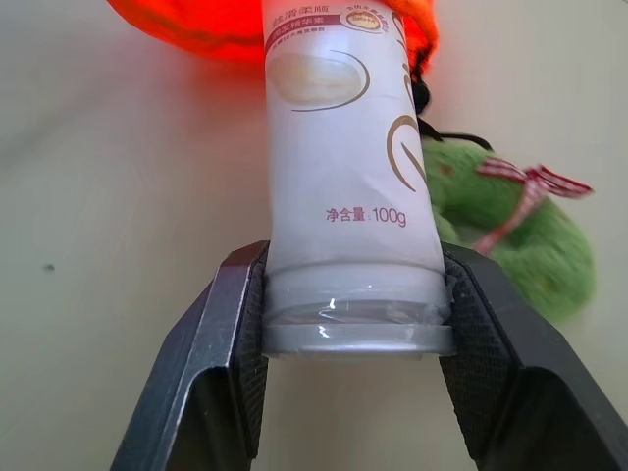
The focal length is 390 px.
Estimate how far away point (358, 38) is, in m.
0.099
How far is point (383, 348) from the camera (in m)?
0.067
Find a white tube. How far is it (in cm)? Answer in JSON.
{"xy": [338, 167], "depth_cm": 8.4}
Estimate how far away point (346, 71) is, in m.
0.096
